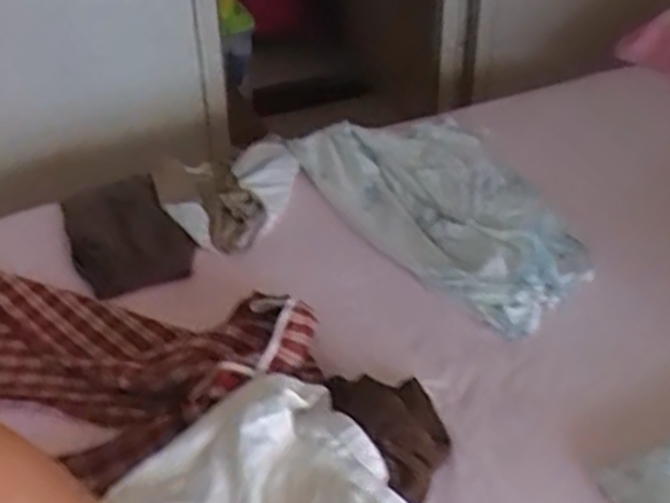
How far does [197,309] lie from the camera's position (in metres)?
1.20

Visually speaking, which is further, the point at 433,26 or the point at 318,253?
the point at 433,26

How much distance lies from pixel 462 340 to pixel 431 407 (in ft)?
0.54

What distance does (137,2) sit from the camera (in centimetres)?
164.3

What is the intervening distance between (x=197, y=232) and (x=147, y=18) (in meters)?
0.57

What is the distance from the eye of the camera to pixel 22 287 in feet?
4.10

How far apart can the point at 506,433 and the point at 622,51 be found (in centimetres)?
150.2

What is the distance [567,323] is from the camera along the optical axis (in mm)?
1202

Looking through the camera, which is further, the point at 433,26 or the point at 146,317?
the point at 433,26

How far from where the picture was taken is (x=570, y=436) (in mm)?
1014

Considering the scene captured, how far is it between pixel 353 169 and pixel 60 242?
52.2cm

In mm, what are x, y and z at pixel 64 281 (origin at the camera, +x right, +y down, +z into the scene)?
(-412, 46, 1269)

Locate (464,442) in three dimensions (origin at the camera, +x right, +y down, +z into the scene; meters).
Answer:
(0.161, 0.238, 1.032)

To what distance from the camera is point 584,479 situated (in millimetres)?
956

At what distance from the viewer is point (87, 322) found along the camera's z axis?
3.952ft

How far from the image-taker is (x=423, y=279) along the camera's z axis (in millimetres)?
1261

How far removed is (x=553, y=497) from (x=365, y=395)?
0.822 ft

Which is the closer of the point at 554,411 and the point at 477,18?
the point at 554,411

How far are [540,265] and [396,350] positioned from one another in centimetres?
25.3

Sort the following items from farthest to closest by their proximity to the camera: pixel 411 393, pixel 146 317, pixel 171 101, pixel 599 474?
1. pixel 171 101
2. pixel 146 317
3. pixel 411 393
4. pixel 599 474

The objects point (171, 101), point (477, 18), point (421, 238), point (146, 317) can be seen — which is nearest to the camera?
point (146, 317)

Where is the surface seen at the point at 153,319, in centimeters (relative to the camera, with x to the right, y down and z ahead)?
(-25.8, 9.7, 117.9)

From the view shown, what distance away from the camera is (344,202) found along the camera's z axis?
1436 millimetres
